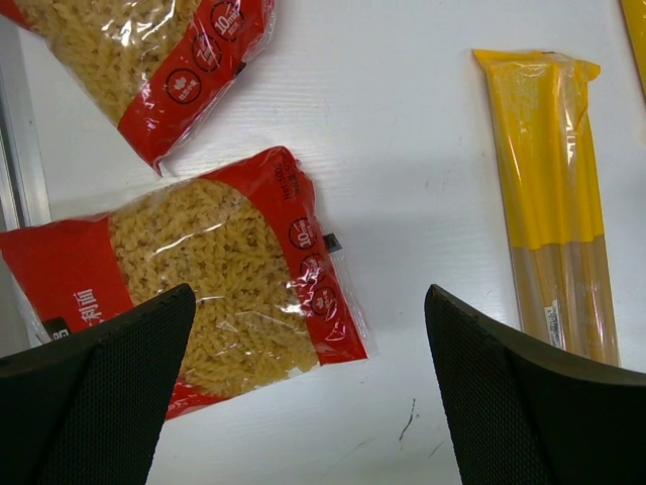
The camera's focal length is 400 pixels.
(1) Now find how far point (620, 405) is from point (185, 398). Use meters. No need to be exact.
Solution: Approx. 0.29 m.
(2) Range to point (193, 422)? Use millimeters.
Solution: Approx. 327 mm.
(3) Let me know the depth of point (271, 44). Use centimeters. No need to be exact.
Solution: Approx. 29 cm.
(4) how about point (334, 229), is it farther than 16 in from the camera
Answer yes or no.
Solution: No.
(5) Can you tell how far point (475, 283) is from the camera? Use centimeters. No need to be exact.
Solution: Approx. 33 cm.
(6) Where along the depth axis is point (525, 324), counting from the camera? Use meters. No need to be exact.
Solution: Approx. 0.33 m.
